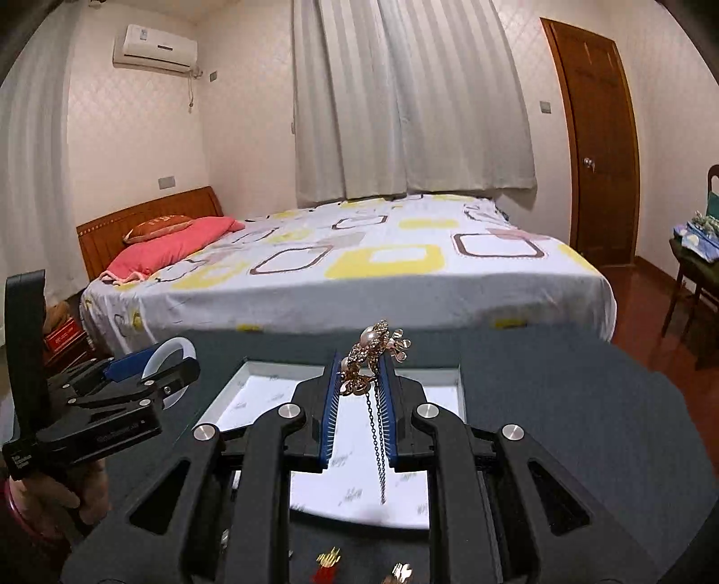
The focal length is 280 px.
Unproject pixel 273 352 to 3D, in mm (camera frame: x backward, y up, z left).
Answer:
(-514, -122, 168)

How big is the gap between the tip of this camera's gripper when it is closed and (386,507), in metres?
0.19

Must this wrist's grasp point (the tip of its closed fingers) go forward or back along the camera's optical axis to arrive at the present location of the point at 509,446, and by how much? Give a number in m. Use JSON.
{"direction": "back", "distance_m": 0.070}

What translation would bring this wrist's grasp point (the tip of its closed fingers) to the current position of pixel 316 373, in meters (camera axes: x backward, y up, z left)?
(-0.255, -0.084, 0.063)

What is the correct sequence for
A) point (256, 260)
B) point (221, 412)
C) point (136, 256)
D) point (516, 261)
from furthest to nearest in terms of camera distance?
1. point (136, 256)
2. point (256, 260)
3. point (516, 261)
4. point (221, 412)

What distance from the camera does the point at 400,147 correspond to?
162.7cm

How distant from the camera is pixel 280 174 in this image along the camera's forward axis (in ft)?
6.34

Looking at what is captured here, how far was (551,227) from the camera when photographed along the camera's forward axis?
165.4 cm

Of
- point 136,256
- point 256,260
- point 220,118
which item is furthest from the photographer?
point 220,118

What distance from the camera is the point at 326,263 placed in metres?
0.69

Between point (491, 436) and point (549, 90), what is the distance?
89.51 inches

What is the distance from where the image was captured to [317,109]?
5.294ft

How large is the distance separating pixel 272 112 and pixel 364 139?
78.9 centimetres

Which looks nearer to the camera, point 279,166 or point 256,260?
point 256,260

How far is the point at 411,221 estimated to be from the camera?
1.01 meters

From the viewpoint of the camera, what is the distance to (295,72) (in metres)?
1.53

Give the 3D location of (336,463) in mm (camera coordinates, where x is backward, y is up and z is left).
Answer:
(-260, -190, 25)

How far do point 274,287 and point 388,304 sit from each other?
259 mm

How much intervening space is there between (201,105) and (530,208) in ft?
9.27

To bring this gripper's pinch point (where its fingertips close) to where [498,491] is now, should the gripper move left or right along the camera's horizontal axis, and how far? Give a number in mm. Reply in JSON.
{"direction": "right", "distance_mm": 36}

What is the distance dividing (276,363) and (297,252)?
1.724 feet

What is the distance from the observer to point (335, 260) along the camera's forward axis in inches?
27.51

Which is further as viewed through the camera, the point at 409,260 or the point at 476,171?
the point at 476,171

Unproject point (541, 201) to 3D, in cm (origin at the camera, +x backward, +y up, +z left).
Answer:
(-159.7, 63.1, -129.6)

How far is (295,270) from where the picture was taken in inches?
26.86

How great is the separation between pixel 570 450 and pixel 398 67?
2.02 meters

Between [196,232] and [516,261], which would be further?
[196,232]
